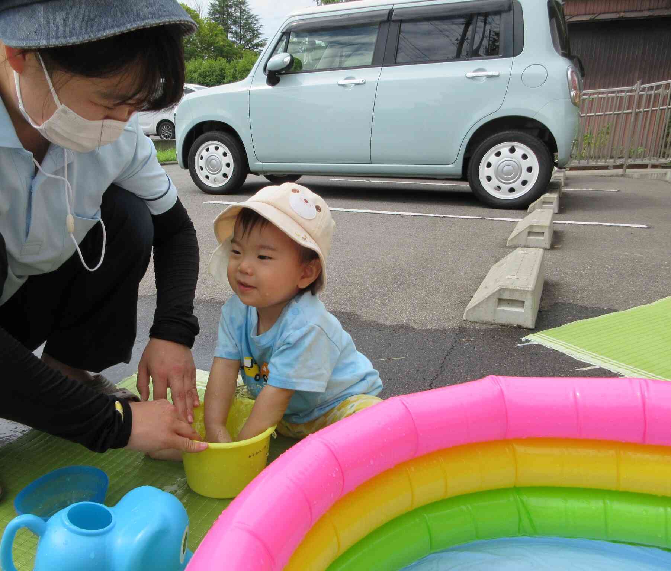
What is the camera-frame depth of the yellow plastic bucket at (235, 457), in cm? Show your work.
Opposite edges: (235, 397), (234, 498)
Real span across the view ≈ 23.8 cm
Span in the image = √((235 − 234)² + (498 − 397)²) = 101 px
Focal length ≈ 590 px
Depth = focal length × real span ÷ span in the image = 590 × 23.8 ÷ 101 = 139.0 cm
